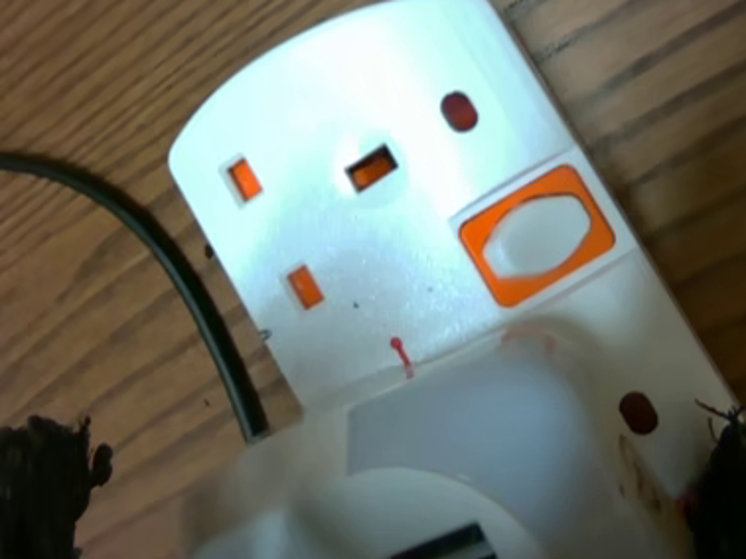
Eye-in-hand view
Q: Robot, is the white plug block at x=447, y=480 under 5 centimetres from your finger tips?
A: yes
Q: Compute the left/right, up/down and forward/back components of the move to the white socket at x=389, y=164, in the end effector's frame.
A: left by 0.2 centimetres; up by 3.5 centimetres; forward by 3.0 centimetres
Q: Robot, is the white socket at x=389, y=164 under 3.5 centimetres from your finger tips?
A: no
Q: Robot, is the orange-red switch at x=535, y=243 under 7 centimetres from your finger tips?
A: yes
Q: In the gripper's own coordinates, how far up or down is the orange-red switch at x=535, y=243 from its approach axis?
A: up by 2.5 centimetres
